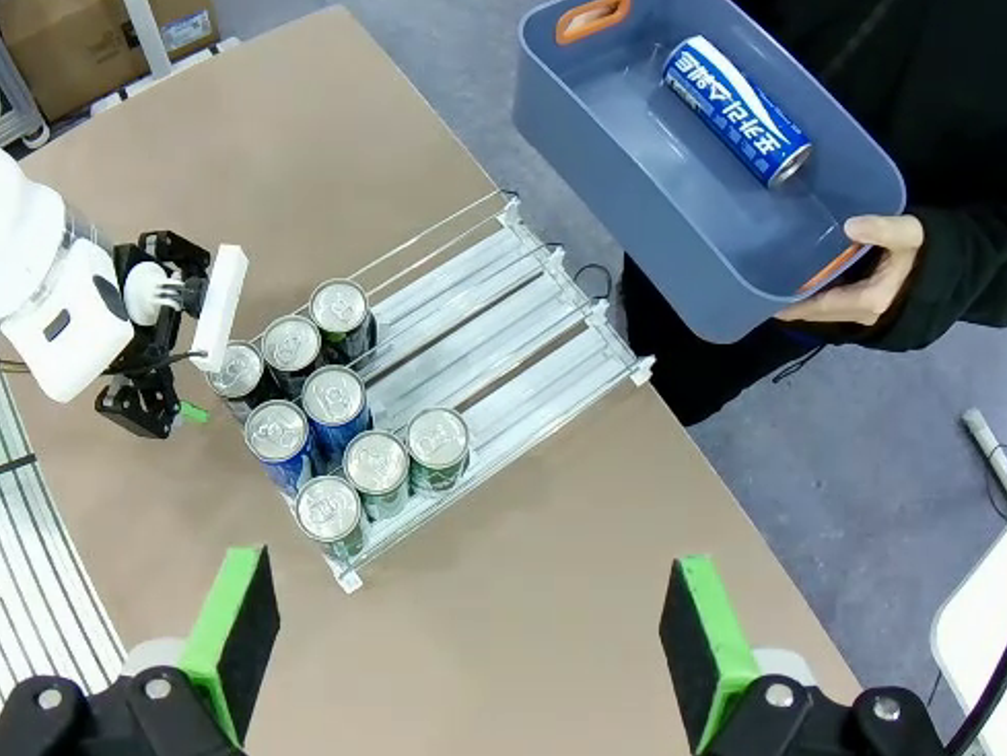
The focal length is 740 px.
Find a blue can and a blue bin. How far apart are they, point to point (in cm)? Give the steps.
Blue can: at (336, 404), depth: about 58.6 cm
Blue bin: at (767, 235), depth: about 55.2 cm
Gap across the image: about 37.0 cm
Depth gap = 58.6 - 55.2 = 3.4 cm
Total distance = sqrt(gap across the image^2 + depth gap^2) = sqrt(37.0^2 + 3.4^2) = 37.2 cm
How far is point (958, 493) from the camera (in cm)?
169.3
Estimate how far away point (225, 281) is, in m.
0.427
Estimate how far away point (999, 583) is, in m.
0.692
